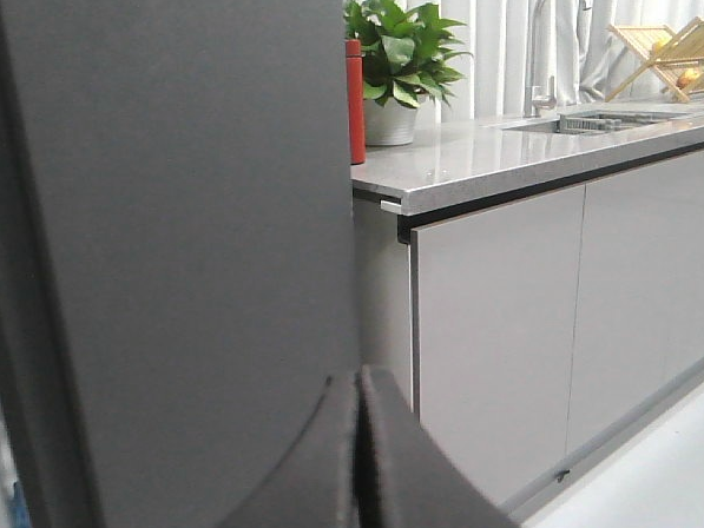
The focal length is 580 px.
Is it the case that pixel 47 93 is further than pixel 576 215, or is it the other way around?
pixel 576 215

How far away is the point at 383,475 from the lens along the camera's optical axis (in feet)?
0.259

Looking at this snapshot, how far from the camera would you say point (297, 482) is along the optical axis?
3.00 inches

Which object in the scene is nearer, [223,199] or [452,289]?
[223,199]

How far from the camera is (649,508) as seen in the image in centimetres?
154.1

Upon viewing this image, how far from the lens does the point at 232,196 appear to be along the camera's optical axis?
0.686 m

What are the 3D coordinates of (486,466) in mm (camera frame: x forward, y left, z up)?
(1274, -293, -441)

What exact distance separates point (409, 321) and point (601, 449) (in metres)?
1.094

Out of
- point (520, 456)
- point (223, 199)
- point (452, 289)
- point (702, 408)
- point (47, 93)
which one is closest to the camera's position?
point (47, 93)

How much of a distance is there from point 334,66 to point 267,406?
45.6cm

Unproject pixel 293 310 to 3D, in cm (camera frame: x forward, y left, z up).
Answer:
(77.7, 7.9, -6.2)

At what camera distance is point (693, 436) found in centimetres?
180.5

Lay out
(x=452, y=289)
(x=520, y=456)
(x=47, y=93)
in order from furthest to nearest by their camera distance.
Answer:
(x=520, y=456) > (x=452, y=289) > (x=47, y=93)

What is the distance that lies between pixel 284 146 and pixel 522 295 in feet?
2.299

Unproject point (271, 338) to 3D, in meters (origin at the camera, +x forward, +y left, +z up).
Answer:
(0.759, 0.105, -0.098)

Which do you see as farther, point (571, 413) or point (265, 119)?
point (571, 413)

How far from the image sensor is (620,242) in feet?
4.764

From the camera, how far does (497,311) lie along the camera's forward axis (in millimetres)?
1171

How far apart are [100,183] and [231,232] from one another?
0.524 ft

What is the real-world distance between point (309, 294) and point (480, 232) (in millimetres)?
433

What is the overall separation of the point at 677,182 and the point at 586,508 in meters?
0.915

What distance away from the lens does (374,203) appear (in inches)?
39.47

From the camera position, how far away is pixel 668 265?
1656mm
